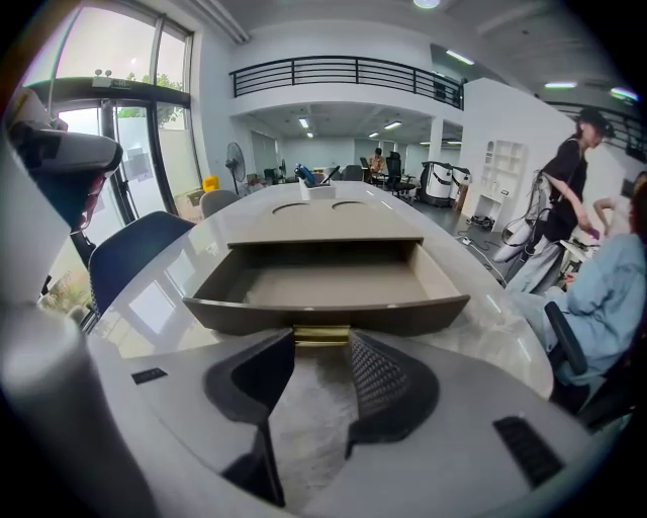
Estimate depth: the drawer located at (x=324, y=283). Answer in m. Digits only.

0.168

Can you measure the drawer located at (x=324, y=283) to the spot at pixel (x=455, y=221) (m)? Digits only.

3.412

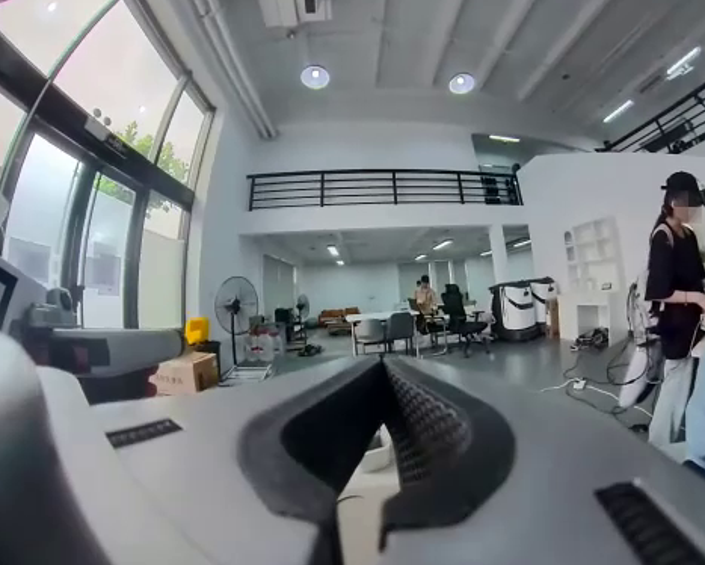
Estimate depth: the standing fan located at (x=233, y=307). Answer in m. Digits only.

2.934

Can you measure the spot at pixel (x=497, y=79) to the standing fan located at (x=233, y=307) (m)? Digits only.

7.080

